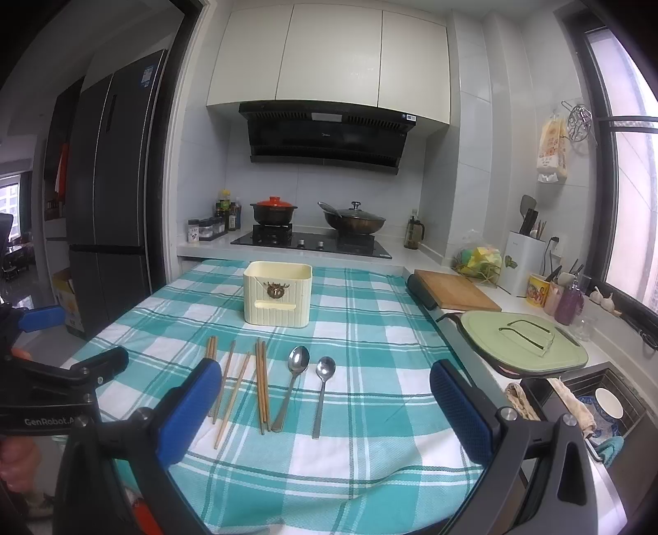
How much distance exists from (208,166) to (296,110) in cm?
56.6

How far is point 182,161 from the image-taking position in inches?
36.51

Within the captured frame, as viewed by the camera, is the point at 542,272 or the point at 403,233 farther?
the point at 403,233

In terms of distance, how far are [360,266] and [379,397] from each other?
699 mm

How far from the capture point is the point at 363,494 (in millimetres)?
220

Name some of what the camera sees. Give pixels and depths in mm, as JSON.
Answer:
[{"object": "wok", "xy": [355, 220], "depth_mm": 1147}, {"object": "pot", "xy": [273, 210], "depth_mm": 1198}]

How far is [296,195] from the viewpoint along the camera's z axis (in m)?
1.494

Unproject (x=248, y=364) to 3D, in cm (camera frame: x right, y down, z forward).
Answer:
(-14.5, 15.2, 45.0)

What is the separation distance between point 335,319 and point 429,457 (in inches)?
17.06

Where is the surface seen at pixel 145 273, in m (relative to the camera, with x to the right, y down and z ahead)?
(-0.870, -0.055, 1.007)

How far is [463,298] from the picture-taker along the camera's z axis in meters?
0.665

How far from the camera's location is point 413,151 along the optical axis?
1.365 metres

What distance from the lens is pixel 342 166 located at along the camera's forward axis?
139.0 centimetres

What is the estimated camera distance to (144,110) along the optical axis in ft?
2.418

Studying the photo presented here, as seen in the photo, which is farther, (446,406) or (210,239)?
(210,239)

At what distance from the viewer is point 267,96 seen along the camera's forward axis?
0.959 meters

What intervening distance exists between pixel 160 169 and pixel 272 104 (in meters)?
0.609

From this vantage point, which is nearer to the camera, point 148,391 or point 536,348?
point 148,391
